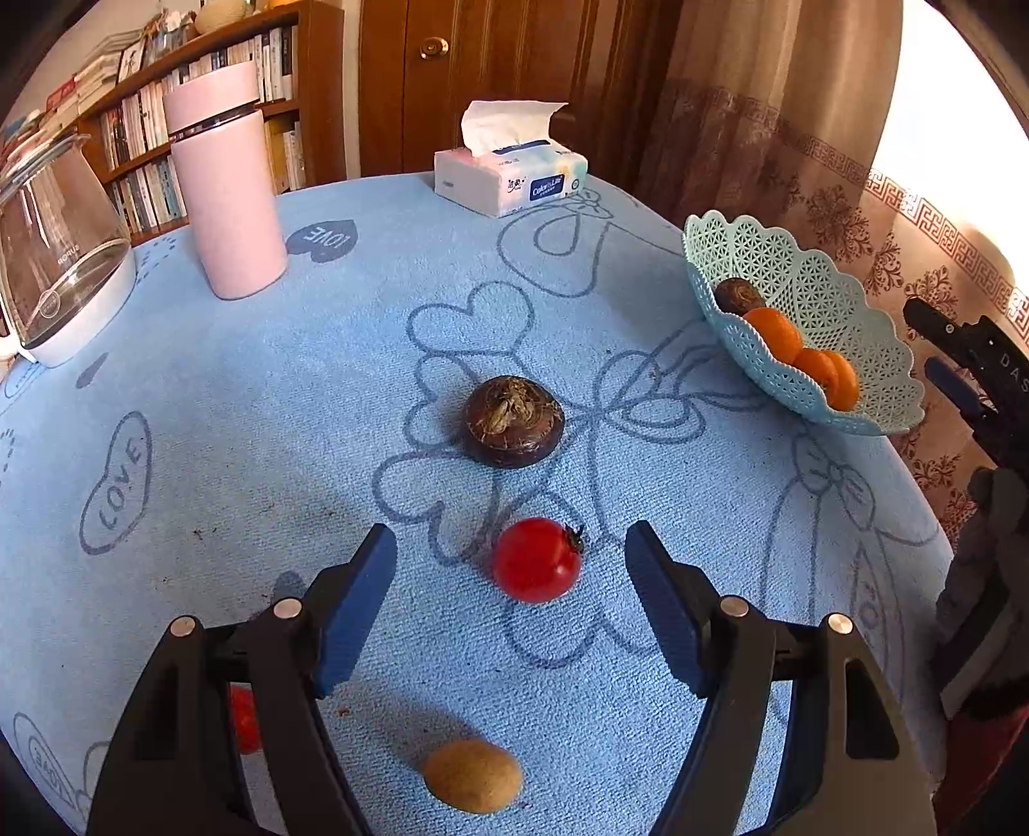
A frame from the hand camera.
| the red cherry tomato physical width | 2.9 cm |
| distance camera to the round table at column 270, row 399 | 16.9 cm |
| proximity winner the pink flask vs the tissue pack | The pink flask |
